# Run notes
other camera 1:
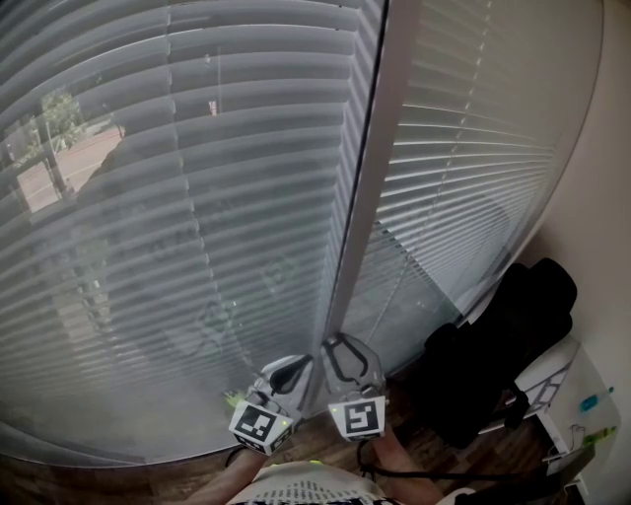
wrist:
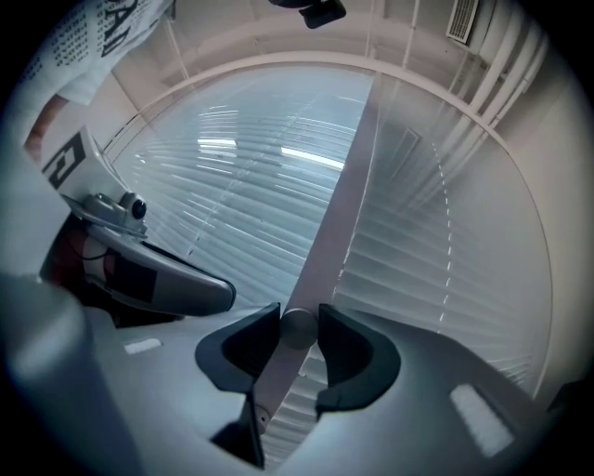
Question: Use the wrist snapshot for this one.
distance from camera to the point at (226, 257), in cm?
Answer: 16.7 cm.

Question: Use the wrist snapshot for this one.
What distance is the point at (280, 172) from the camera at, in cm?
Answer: 21.1 cm.

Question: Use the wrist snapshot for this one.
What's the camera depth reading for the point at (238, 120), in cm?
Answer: 28.9 cm.

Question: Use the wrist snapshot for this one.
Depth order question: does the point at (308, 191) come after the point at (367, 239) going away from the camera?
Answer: Yes.

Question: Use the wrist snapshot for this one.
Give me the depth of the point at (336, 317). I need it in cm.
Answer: 6.3 cm.

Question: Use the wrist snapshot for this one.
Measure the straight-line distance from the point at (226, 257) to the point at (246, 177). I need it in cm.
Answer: 13.3 cm.

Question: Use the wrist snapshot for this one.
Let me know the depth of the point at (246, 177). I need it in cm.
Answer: 21.3 cm.

